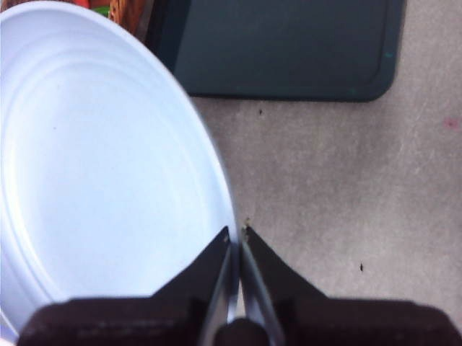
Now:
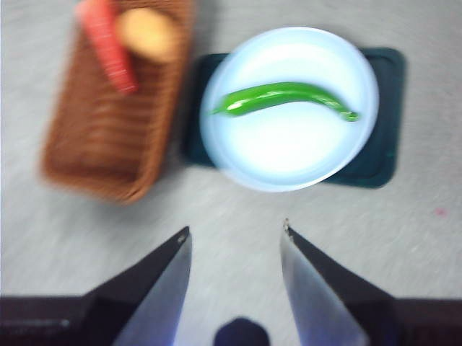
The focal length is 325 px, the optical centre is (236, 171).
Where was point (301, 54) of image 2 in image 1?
out of view
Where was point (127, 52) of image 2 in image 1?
out of view
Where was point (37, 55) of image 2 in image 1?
out of view
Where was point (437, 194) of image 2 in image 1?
[447, 101]
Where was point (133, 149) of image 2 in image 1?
hidden
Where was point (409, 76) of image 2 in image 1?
out of view
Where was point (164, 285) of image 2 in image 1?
on the gripper
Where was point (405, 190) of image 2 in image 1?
[406, 100]
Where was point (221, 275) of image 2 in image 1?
hidden
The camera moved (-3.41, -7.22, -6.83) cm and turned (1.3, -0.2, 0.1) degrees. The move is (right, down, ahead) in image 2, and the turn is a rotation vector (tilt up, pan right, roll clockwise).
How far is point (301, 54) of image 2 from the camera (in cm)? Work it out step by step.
Same point in image 1: out of view, so can't triangulate
Depth ≈ 39.5 cm
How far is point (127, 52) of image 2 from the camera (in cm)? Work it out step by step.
Same point in image 1: out of view, so can't triangulate
Depth ≈ 46.7 cm
